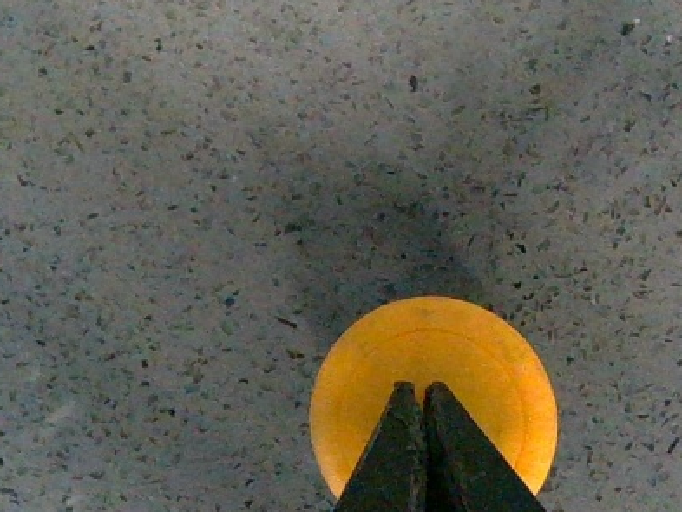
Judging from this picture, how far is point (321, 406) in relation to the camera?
4.17 inches

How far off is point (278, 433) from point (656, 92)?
123mm

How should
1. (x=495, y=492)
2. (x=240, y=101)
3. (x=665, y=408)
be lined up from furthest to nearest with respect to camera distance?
(x=240, y=101) → (x=665, y=408) → (x=495, y=492)

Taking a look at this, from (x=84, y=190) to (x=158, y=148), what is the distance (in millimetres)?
22

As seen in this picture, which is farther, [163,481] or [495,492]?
[163,481]

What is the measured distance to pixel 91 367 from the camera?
175 millimetres

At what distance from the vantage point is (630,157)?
16.4cm

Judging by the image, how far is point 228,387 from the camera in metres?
0.17

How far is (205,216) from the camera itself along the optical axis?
175mm

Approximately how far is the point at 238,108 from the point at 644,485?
13.3 centimetres

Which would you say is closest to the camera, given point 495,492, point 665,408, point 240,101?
point 495,492

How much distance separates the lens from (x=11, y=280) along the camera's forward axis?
0.18 meters

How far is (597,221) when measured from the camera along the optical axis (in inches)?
6.43

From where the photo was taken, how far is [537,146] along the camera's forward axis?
0.17 metres

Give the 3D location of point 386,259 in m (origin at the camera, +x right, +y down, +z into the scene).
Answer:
(0.011, 0.001, 0.169)

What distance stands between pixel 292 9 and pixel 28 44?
0.07m

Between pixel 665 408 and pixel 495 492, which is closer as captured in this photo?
pixel 495 492

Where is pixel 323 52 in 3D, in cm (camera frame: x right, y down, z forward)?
(-0.4, -5.2, 17.7)

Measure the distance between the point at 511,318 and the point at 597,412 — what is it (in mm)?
29

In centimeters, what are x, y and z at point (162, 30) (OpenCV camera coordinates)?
(-4.7, -5.9, 18.3)

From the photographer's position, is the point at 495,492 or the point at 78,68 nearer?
the point at 495,492

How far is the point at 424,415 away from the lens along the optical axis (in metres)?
0.09

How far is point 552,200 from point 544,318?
2.9cm
